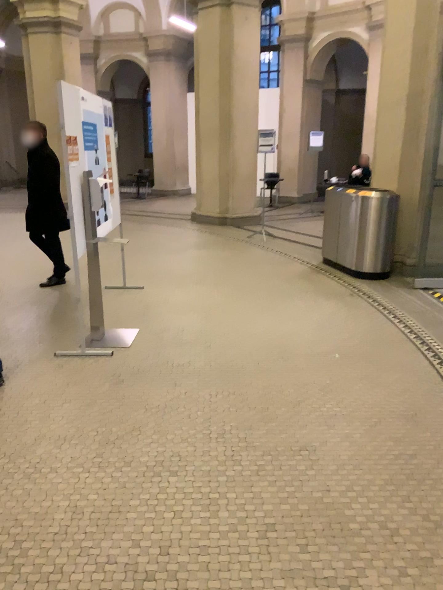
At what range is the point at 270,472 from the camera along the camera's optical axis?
2.38m

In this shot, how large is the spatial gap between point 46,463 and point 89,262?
1718 millimetres

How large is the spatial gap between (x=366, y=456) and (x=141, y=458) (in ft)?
3.77

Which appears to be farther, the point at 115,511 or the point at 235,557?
the point at 115,511

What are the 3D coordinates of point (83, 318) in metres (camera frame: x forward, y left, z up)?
(4.48, 1.26, -0.27)

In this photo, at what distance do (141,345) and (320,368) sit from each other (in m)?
1.40

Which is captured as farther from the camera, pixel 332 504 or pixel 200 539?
pixel 332 504

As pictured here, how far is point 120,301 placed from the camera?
4.86m

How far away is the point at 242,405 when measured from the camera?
3002 millimetres

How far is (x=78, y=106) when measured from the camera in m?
3.96

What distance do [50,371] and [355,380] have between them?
2103mm

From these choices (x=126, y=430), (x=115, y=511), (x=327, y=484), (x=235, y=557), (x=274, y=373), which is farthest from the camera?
(x=274, y=373)

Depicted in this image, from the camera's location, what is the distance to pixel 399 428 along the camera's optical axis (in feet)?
8.98

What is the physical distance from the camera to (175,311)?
463cm

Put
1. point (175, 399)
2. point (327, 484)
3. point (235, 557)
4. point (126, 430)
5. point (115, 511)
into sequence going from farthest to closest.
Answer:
point (175, 399)
point (126, 430)
point (327, 484)
point (115, 511)
point (235, 557)

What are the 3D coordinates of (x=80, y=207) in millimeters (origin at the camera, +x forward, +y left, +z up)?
(3715, 1060, 616)

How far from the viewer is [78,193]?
12.2ft

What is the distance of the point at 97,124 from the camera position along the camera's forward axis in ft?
13.1

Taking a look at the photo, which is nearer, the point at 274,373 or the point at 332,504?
the point at 332,504

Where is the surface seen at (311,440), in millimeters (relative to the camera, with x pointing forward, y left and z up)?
(2639, -490, -818)

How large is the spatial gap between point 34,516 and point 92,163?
263 centimetres

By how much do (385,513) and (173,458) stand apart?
3.37 ft

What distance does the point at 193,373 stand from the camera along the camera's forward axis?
3432 mm
